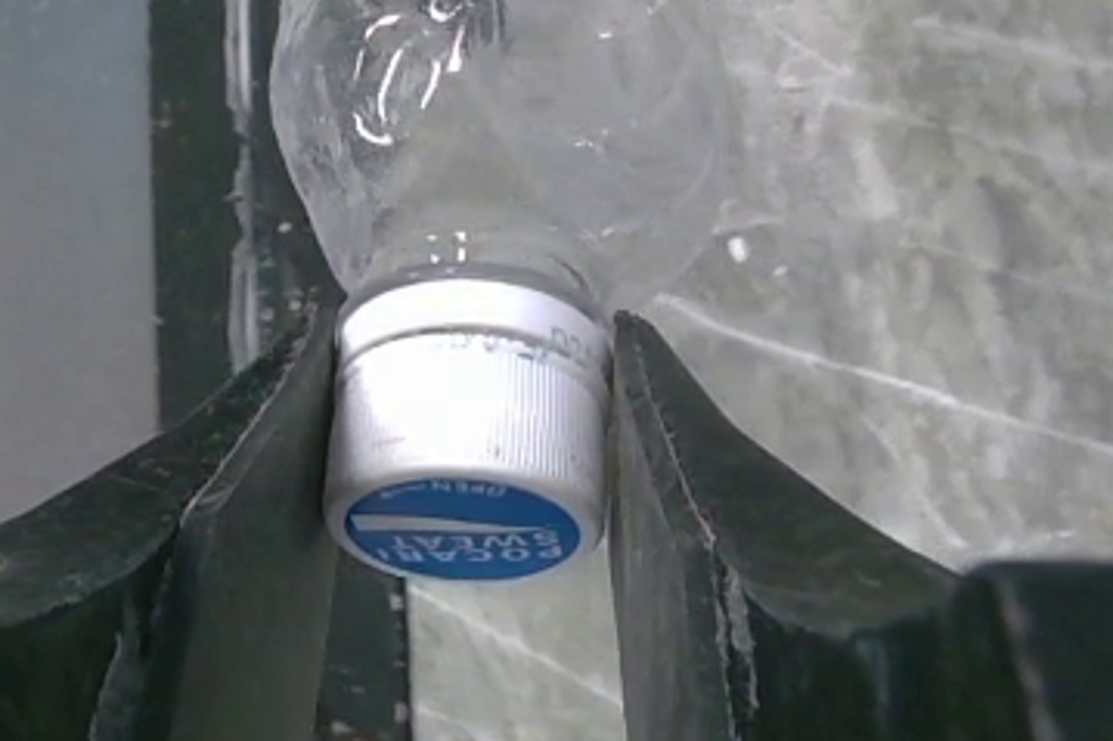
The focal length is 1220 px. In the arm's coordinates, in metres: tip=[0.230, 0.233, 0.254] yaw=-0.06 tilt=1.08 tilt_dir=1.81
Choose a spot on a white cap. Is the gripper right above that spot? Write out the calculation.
White cap: at (472, 376)
Spot straight below the gripper: (907, 350)
Gap right in the picture ≈ 0.013 m (as if seen from straight overhead; perspective puts the point's pixel left of the landing spot)
Gap up in the picture ≈ -0.003 m
Picture right, in the arm's axes = (cos(yaw), sin(yaw)) = (cos(-0.06), sin(-0.06)) = (0.998, -0.060)
Picture up, in the arm's axes = (-sin(yaw), cos(yaw)) = (0.060, 0.998)
Move = gap right * picture right + gap up * picture up = 0.013 * (0.998, -0.060) + (-0.003) * (0.060, 0.998) = (0.013, -0.004) m
Target = tip + move = (0.230, 0.233) + (0.013, -0.004) = (0.243, 0.229) m
Distance to move = sqrt(0.013^2 + (-0.004)^2) = 0.014 m
Lined up (within 0.02 m)? 0.014 < 0.02, so yes
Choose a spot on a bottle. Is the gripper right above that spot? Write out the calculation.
Bottle: at (500, 94)
Spot straight below the gripper: (907, 350)
Gap right in the picture ≈ 0.007 m (as if seen from straight overhead; perspective puts the point's pixel left of the landing spot)
Gap up in the picture ≈ 0.029 m
Picture right, in the arm's axes = (cos(yaw), sin(yaw)) = (cos(-0.06), sin(-0.06)) = (0.998, -0.060)
Picture up, in the arm's axes = (-sin(yaw), cos(yaw)) = (0.060, 0.998)
Move = gap right * picture right + gap up * picture up = 0.007 * (0.998, -0.060) + 0.029 * (0.060, 0.998) = (0.009, 0.029) m
Target = tip + move = (0.230, 0.233) + (0.009, 0.029) = (0.239, 0.262) m
Distance to move = sqrt(0.009^2 + 0.029^2) = 0.030 m
Lined up (within 0.02 m)? 0.030 >= 0.02, so no
